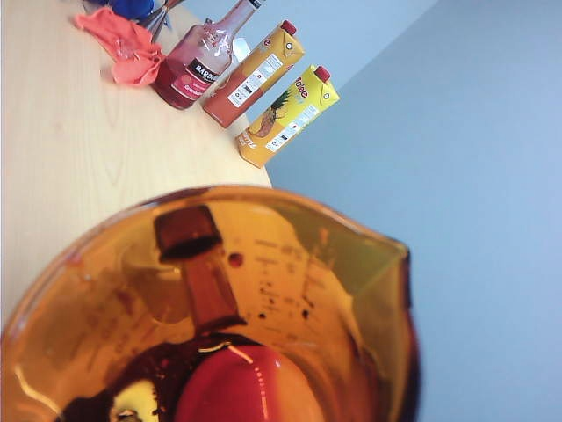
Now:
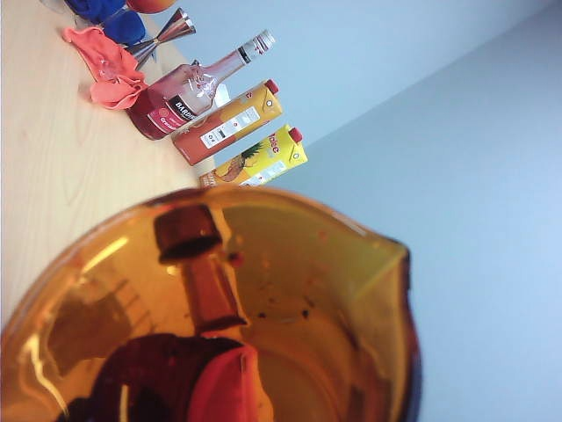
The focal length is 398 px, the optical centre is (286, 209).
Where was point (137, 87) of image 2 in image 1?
[156, 59]
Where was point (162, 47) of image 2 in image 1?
[174, 12]
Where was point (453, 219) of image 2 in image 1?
[513, 131]
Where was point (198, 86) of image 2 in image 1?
[214, 44]
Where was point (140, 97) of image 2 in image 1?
[161, 68]
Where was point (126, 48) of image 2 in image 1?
[138, 23]
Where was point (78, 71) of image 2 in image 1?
[97, 56]
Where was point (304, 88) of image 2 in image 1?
[329, 24]
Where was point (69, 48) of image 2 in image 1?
[84, 35]
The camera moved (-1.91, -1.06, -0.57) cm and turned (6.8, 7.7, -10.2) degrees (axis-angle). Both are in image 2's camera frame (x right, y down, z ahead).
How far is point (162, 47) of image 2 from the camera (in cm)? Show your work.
Match in image 1: (174, 12)
Lens distortion: small
Without the rotation = (174, 12) rotated by (-6.8, -7.7, 10.2) degrees = (155, 40)
Shift in x = 155 - 162 = -7 px, too small to triangulate
Depth by eye ≈ 114.2 cm
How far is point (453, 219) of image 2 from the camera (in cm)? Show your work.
Match in image 1: (513, 131)
Lens distortion: small
Without the rotation = (513, 131) rotated by (-6.8, -7.7, 10.2) degrees = (450, 216)
Shift in x = 450 - 453 = -3 px, too small to triangulate
Depth by eye ≈ 187.1 cm
